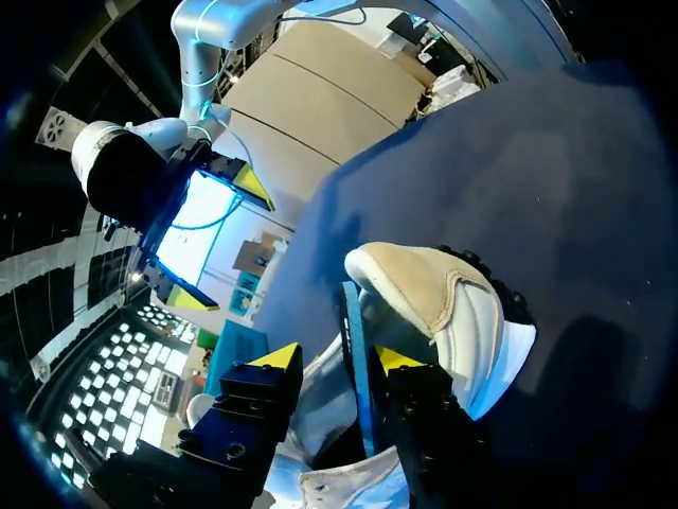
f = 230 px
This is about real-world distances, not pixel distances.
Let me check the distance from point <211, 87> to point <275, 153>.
roughly 160.2 cm
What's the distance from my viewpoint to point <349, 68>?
roughly 182.5 cm
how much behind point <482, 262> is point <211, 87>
roughly 23.1 cm
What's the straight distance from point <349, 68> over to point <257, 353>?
roughly 273.7 cm
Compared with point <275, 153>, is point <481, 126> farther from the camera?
nope
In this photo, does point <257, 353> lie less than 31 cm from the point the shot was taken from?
nope
